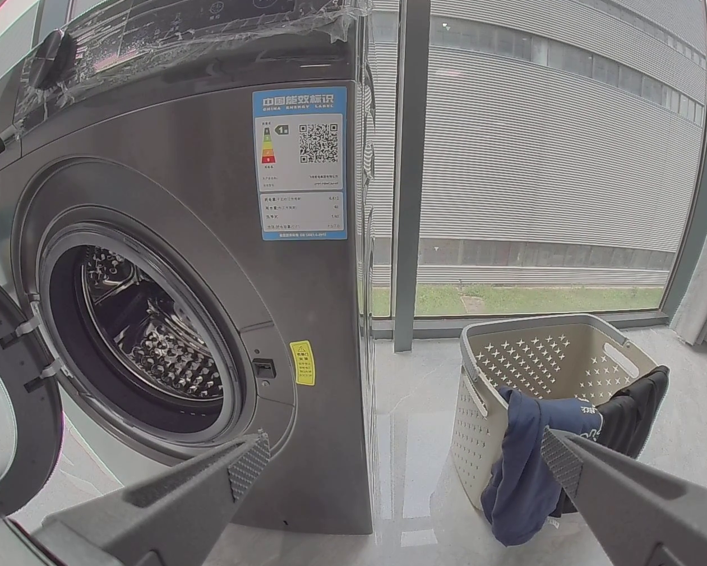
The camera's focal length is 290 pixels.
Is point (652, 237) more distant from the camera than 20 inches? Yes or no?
yes

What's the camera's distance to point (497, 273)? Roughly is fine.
Depth: 106 centimeters.

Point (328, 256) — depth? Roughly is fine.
23 centimeters or so.

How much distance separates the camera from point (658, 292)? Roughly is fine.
About 103 centimeters from the camera.

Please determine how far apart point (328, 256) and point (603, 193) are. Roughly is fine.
Around 124 centimeters.

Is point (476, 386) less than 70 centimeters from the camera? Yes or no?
yes

